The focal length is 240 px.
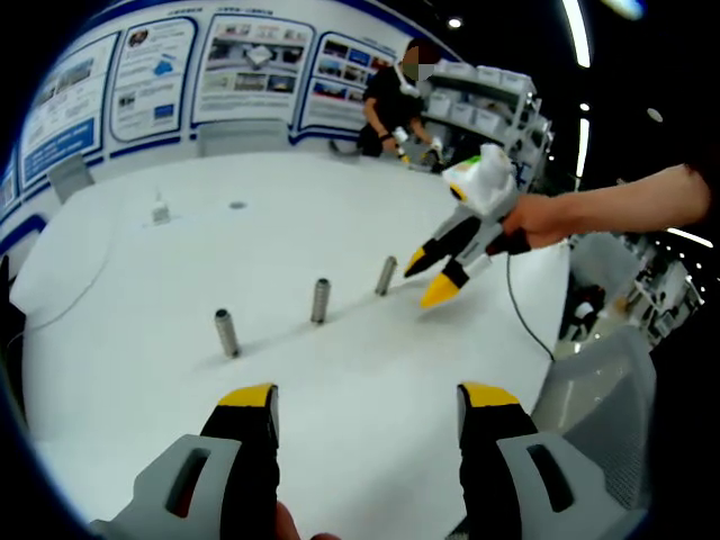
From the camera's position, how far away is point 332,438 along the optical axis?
6.43 inches

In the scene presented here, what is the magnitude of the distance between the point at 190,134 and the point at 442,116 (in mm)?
2514

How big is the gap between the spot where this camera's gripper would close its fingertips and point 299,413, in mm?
102

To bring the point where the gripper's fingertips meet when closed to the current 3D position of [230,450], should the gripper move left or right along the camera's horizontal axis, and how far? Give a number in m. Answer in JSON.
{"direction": "left", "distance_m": 0.043}

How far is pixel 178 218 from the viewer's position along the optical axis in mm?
352

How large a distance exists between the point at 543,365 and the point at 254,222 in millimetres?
550

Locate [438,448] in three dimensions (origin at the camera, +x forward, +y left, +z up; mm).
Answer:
(169, -68, -158)

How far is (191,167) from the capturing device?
61.2 centimetres

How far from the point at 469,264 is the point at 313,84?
2.332 m

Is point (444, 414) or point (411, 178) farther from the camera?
point (411, 178)

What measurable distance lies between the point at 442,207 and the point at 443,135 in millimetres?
2988

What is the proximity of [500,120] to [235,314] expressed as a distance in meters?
2.718

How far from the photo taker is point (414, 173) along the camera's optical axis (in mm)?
1160

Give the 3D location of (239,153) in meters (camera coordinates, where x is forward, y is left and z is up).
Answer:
(0.836, 0.542, 0.529)

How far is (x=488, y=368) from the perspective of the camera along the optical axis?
256mm

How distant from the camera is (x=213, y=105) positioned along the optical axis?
1.263 meters

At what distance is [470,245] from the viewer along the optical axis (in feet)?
0.839

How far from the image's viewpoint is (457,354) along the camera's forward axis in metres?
0.266

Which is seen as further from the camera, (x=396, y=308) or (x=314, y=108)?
(x=314, y=108)

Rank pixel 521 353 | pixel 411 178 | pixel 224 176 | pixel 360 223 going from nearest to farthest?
pixel 521 353 < pixel 360 223 < pixel 224 176 < pixel 411 178

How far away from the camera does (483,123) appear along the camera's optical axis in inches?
74.32

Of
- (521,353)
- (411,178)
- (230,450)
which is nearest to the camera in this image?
(230,450)

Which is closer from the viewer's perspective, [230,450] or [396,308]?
[230,450]

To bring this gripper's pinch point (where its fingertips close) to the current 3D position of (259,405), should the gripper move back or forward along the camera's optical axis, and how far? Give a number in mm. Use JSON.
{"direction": "back", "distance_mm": 39}

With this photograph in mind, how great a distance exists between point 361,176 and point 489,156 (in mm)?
701

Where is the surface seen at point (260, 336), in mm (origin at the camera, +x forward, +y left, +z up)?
(225, 107, -63)

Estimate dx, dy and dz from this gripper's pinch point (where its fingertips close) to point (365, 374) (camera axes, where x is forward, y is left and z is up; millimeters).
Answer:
(107, 2, -39)
